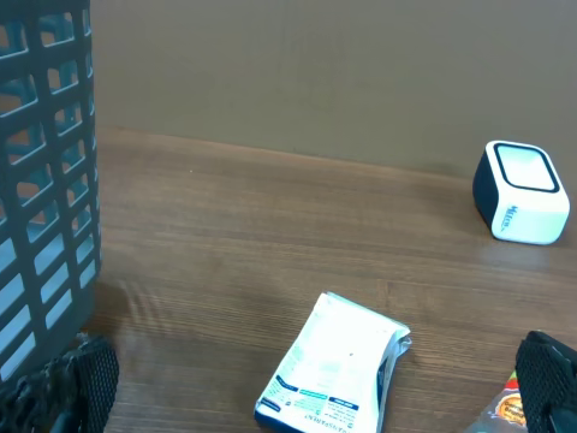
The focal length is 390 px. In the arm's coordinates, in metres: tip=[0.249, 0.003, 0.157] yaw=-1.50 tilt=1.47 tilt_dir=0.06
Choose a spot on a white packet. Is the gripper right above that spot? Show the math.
White packet: pixel (325, 392)
Going straight down, the gripper lands: below the image
Gap right in the image ≈ 0.025 m
Gap up in the image ≈ 0.090 m
Image right, in the arm's axes = (cos(yaw), sin(yaw)) = (cos(-1.50), sin(-1.50)) = (0.071, -0.997)
Image up, in the arm's axes = (-sin(yaw), cos(yaw)) = (0.997, 0.071)
Move = gap right · image right + gap up · image up = 0.025 · (0.071, -0.997) + 0.090 · (0.997, 0.071) = (0.092, -0.019) m
Goal = tip + move = (0.249, 0.003) + (0.092, -0.019) = (0.341, -0.016) m
Distance to move = √(0.092² + (-0.019)²) = 0.094 m
Lined up (within 0.02 m)? 0.094 ≥ 0.02, so no
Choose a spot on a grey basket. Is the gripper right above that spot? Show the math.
Grey basket: pixel (4, 254)
Going straight down, the gripper lands: below the image
Gap right in the image ≈ -0.146 m
Gap up in the image ≈ 0.087 m
Image right, in the arm's axes = (cos(yaw), sin(yaw)) = (cos(-1.50), sin(-1.50)) = (0.071, -0.997)
Image up, in the arm's axes = (-sin(yaw), cos(yaw)) = (0.997, 0.071)
Move = gap right · image right + gap up · image up = -0.146 · (0.071, -0.997) + 0.087 · (0.997, 0.071) = (0.076, 0.152) m
Goal = tip + move = (0.249, 0.003) + (0.076, 0.152) = (0.325, 0.155) m
Distance to move = √(0.076² + 0.152²) = 0.170 m
Lined up (within 0.02 m)? 0.170 ≥ 0.02, so no
